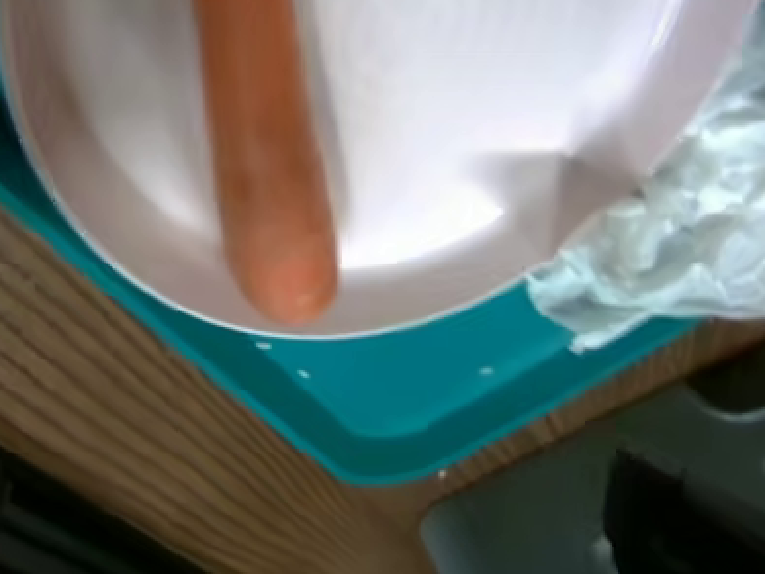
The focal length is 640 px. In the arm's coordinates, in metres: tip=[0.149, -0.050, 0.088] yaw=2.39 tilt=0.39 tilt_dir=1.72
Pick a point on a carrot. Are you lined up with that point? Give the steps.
Carrot: pixel (267, 155)
Where the gripper would land: (190, 146)
Error right in the picture ≈ 0.014 m
Error up in the picture ≈ 0.012 m
Picture right, in the arm's axes = (cos(yaw), sin(yaw)) = (cos(2.39), sin(2.39)) = (-0.731, 0.683)
Picture up, in the arm's axes = (-sin(yaw), cos(yaw)) = (-0.683, -0.731)
Move = error right * picture right + error up * picture up = 0.014 * (-0.731, 0.683) + 0.012 * (-0.683, -0.731) = (-0.018, 0.001) m
New position = tip + move = (0.149, -0.050) + (-0.018, 0.001) = (0.131, -0.049) m
Length of the move = sqrt((-0.018)^2 + 0.001^2) = 0.018 m
Lined up (within 0.02 m)? 0.018 < 0.02, so yes
